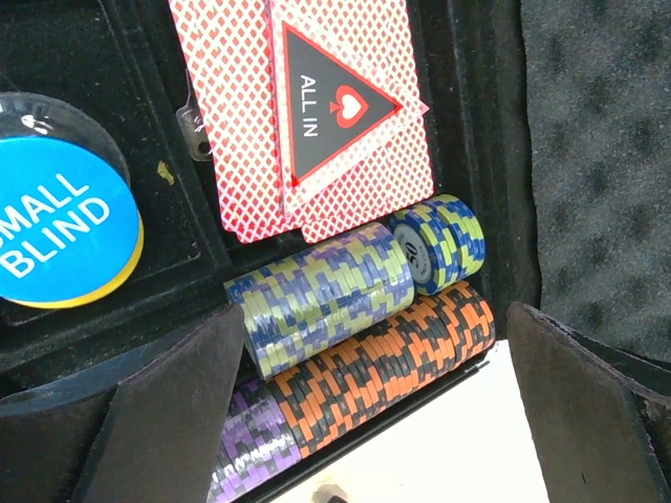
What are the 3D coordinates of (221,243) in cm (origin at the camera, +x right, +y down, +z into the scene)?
(-4.0, -0.3, 16.8)

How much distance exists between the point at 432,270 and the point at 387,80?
7.8 cm

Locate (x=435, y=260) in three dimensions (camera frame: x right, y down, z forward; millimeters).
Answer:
(41, 4, 185)

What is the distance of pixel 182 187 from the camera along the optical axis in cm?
16.1

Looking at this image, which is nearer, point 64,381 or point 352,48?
point 64,381

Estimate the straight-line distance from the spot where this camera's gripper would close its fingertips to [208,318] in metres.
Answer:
0.052

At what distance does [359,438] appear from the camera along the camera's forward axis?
0.206 meters

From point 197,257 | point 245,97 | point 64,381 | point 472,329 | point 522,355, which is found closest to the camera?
point 64,381

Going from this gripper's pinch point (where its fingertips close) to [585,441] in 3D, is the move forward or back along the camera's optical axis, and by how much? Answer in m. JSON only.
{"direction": "back", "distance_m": 0.058}

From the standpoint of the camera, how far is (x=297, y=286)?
16.5 cm

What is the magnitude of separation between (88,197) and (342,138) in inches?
3.31

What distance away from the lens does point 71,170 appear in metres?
0.141

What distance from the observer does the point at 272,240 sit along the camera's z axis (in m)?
0.177

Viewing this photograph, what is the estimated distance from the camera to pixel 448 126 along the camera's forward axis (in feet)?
0.601

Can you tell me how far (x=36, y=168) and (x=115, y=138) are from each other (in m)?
0.027

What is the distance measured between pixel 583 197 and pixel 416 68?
9.2cm

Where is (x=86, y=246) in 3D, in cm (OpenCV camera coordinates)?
(-7.6, -0.1, 14.8)

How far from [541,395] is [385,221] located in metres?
0.111

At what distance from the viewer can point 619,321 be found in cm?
20.2

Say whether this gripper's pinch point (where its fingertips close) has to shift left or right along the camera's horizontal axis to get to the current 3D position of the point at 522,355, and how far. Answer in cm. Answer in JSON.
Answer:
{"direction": "right", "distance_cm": 4.2}

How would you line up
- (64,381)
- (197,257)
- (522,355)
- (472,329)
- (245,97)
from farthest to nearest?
(472,329), (197,257), (245,97), (522,355), (64,381)

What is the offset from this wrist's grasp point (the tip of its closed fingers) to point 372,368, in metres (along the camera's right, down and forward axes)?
(0.003, 0.020, 0.040)

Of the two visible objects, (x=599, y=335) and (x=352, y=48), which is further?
(x=599, y=335)

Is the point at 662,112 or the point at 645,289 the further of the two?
the point at 645,289

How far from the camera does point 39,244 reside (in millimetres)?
142

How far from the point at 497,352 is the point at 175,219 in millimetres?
216

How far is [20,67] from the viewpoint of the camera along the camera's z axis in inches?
5.57
